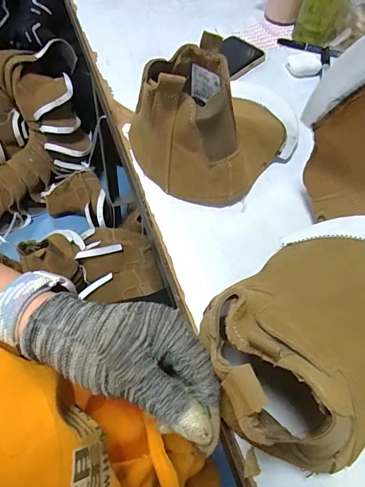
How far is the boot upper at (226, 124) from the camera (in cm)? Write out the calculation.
Edge pixels: (145, 67), (257, 180)
Actual span ≈ 18.5 cm
Span in the image = √((257 - 145)² + (180 - 67)²) = 159 px
Focal length ≈ 360 px
Distance from the camera = focal length × actual span / span in the image = 360 × 18.5 / 159 = 41.9 cm
